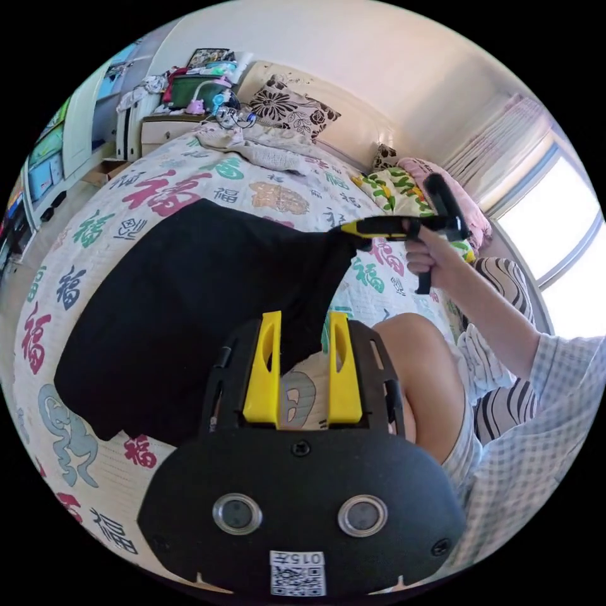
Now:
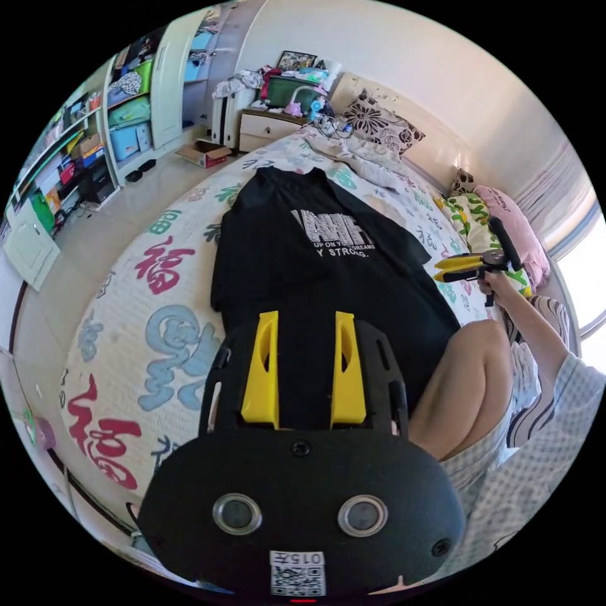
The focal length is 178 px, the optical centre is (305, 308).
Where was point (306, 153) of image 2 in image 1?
[191, 150]
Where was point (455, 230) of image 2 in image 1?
[378, 206]
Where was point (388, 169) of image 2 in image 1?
[295, 153]
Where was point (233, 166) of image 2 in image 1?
[103, 189]
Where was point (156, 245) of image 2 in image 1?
out of view
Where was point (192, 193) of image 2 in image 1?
[58, 238]
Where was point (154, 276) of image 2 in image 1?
out of view
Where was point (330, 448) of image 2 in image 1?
on the gripper
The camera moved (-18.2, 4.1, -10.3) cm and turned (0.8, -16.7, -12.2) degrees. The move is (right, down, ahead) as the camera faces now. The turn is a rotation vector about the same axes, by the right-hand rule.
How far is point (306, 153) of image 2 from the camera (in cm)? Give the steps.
In image 1: (191, 150)
Lens distortion: too large to triangulate
Depth by eye ~ 68.7 cm
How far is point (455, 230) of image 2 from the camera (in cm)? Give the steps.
In image 1: (378, 206)
Lens distortion: too large to triangulate
Depth by eye ~ 90.4 cm
